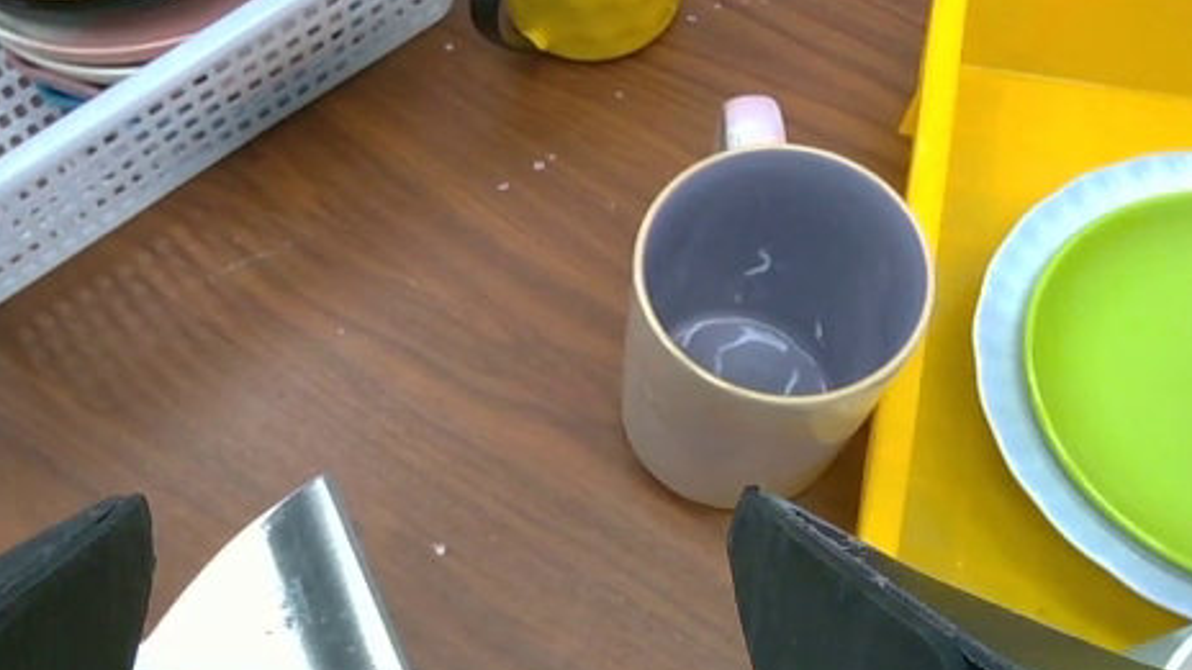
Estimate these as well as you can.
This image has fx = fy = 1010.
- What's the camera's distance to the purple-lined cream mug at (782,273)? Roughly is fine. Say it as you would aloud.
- Three hundred fifty millimetres
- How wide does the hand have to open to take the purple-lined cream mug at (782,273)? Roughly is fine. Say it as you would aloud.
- Eighty-four millimetres
